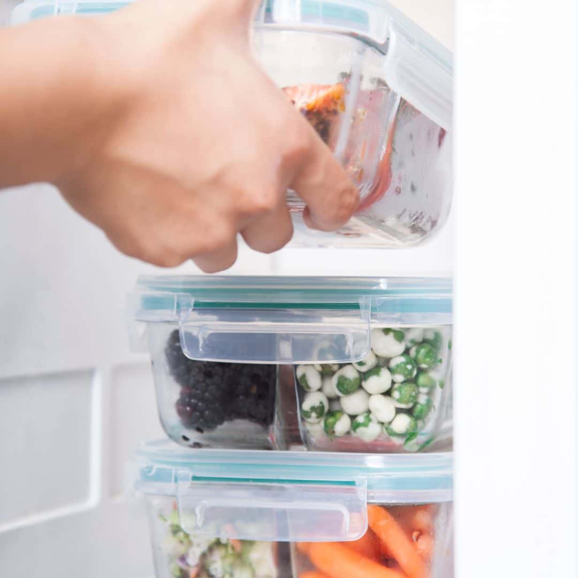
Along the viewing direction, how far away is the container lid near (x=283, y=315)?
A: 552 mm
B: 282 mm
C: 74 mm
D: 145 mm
A
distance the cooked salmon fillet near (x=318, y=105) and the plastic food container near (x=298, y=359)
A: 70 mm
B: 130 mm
B
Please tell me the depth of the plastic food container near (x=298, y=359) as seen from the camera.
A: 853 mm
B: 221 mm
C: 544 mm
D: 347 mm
C
